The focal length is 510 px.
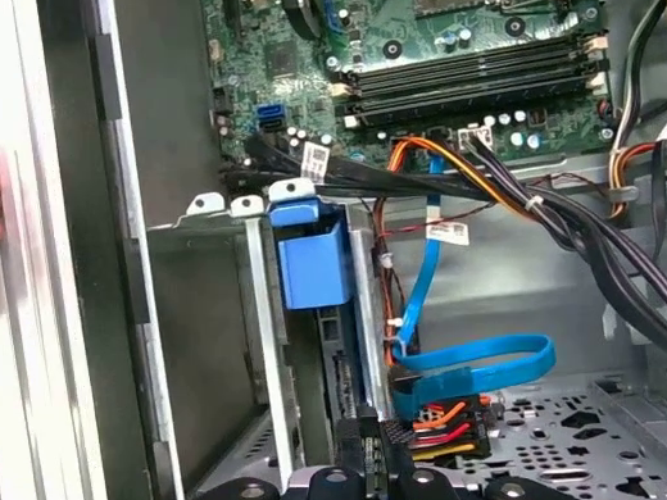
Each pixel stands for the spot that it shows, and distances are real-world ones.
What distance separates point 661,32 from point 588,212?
5.42 inches

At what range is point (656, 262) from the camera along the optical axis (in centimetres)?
23.1

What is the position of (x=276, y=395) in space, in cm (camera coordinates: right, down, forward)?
(-2.2, 5.6, 19.7)

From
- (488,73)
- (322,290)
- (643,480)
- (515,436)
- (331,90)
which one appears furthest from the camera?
(331,90)

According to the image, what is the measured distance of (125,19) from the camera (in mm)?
219

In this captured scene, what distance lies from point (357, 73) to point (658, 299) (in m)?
0.21

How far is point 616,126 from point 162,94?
0.26 meters

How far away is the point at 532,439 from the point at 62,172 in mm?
252

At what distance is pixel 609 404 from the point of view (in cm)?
27.8

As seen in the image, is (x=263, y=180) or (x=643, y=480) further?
(x=263, y=180)

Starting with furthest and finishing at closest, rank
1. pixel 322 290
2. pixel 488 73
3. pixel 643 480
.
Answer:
pixel 488 73, pixel 643 480, pixel 322 290

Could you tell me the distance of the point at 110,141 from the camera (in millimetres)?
188

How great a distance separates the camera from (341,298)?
0.618ft

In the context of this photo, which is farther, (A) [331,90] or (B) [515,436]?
(A) [331,90]

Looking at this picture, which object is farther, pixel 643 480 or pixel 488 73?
pixel 488 73

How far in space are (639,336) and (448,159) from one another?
13.6 cm

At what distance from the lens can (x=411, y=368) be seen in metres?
0.24

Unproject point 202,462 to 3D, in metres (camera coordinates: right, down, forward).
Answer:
(-0.063, 0.102, 0.243)

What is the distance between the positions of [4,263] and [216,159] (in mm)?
206

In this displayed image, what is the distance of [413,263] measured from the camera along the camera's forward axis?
0.34m

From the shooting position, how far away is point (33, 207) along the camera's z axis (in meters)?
0.39

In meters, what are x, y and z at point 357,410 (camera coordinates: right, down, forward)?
(0.009, 0.061, 0.192)

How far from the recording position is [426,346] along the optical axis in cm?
34.0
